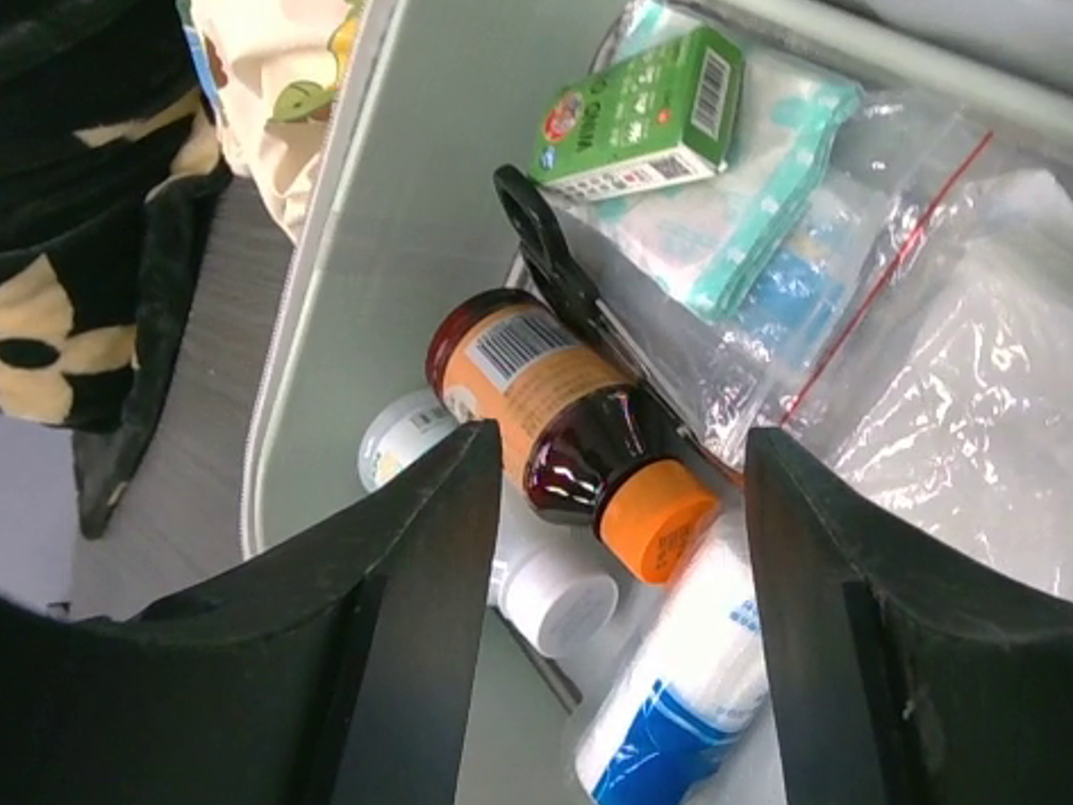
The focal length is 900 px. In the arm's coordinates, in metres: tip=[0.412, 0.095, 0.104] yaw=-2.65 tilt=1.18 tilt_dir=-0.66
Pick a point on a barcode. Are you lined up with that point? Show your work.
Barcode: pixel (714, 83)
Going straight down, the gripper lands at: (843, 446)
Offset right in the picture ≈ -0.024 m
Offset up in the picture ≈ 0.087 m
Picture right, in the arm's axes = (cos(yaw), sin(yaw)) = (cos(-2.65), sin(-2.65)) = (-0.882, -0.472)
Picture up, in the arm's axes = (-sin(yaw), cos(yaw)) = (0.472, -0.882)
Move = offset right × picture right + offset up × picture up = -0.024 × (-0.882, -0.472) + 0.087 × (0.472, -0.882) = (0.062, -0.065) m
New position = tip + move = (0.412, 0.095) + (0.062, -0.065) = (0.474, 0.030) m
Distance to move = √(0.062² + (-0.065)²) = 0.090 m
Lined up (within 0.02 m)? 0.090 ≥ 0.02, so no
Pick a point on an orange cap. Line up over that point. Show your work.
Orange cap: pixel (658, 508)
Going straight down, the gripper lands at: (843, 446)
Offset right in the picture ≈ -0.045 m
Offset up in the picture ≈ -0.014 m
Picture right, in the arm's axes = (cos(yaw), sin(yaw)) = (cos(-2.65), sin(-2.65)) = (-0.882, -0.472)
Picture up, in the arm's axes = (-sin(yaw), cos(yaw)) = (0.472, -0.882)
Move = offset right × picture right + offset up × picture up = -0.045 × (-0.882, -0.472) + (-0.014) × (0.472, -0.882) = (0.033, 0.034) m
New position = tip + move = (0.412, 0.095) + (0.033, 0.034) = (0.445, 0.129) m
Distance to move = √(0.033² + 0.034²) = 0.047 m
Already lined up (within 0.02 m)? 0.047 ≥ 0.02, so no
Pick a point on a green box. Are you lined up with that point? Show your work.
Green box: pixel (649, 123)
Going straight down, the gripper lands at: (843, 446)
Offset right in the picture ≈ -0.035 m
Offset up in the picture ≈ 0.078 m
Picture right, in the arm's axes = (cos(yaw), sin(yaw)) = (cos(-2.65), sin(-2.65)) = (-0.882, -0.472)
Picture up, in the arm's axes = (-sin(yaw), cos(yaw)) = (0.472, -0.882)
Move = offset right × picture right + offset up × picture up = -0.035 × (-0.882, -0.472) + 0.078 × (0.472, -0.882) = (0.068, -0.052) m
New position = tip + move = (0.412, 0.095) + (0.068, -0.052) = (0.480, 0.043) m
Distance to move = √(0.068² + (-0.052)²) = 0.086 m
Lined up (within 0.02 m)? 0.086 ≥ 0.02, so no
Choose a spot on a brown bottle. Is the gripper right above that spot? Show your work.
Brown bottle: pixel (587, 440)
Going straight down, the gripper lands at: (843, 446)
Offset right in the picture ≈ -0.065 m
Offset up in the picture ≈ 0.003 m
Picture right, in the arm's axes = (cos(yaw), sin(yaw)) = (cos(-2.65), sin(-2.65)) = (-0.882, -0.472)
Picture up, in the arm's axes = (-sin(yaw), cos(yaw)) = (0.472, -0.882)
Move = offset right × picture right + offset up × picture up = -0.065 × (-0.882, -0.472) + 0.003 × (0.472, -0.882) = (0.059, 0.028) m
New position = tip + move = (0.412, 0.095) + (0.059, 0.028) = (0.471, 0.123) m
Distance to move = √(0.059² + 0.028²) = 0.065 m
Lined up (within 0.02 m)? 0.065 ≥ 0.02, so no
